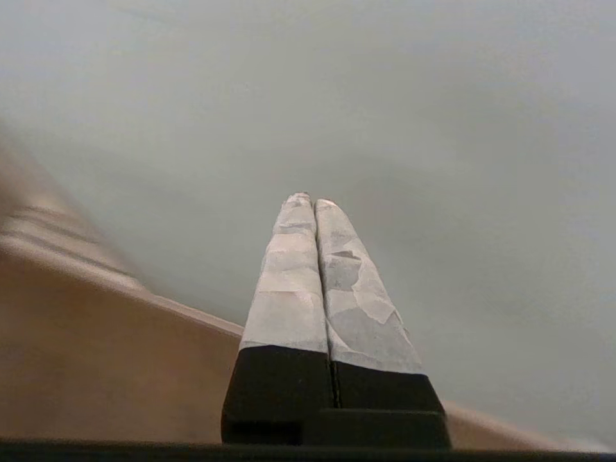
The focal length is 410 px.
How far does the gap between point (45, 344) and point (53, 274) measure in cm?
16.4

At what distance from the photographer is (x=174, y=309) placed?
867 mm

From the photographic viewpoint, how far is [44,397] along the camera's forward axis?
824mm

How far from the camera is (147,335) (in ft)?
2.95

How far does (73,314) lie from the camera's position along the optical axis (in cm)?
90.4

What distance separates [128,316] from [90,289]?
0.12m

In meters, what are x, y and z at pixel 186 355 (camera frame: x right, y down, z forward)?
(-0.269, 0.275, 0.890)

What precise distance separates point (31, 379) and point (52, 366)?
0.05 metres

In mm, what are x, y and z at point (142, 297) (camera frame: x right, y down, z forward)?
(-362, 145, 873)

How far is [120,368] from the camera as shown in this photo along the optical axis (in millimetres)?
864

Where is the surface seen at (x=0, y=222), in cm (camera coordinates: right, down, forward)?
(-65.8, -1.9, 82.7)

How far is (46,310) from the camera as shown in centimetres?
90.0

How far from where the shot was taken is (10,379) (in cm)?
83.2

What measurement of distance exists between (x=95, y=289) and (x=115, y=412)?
0.27 meters

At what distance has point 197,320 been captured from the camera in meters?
0.86

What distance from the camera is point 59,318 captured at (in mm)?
896
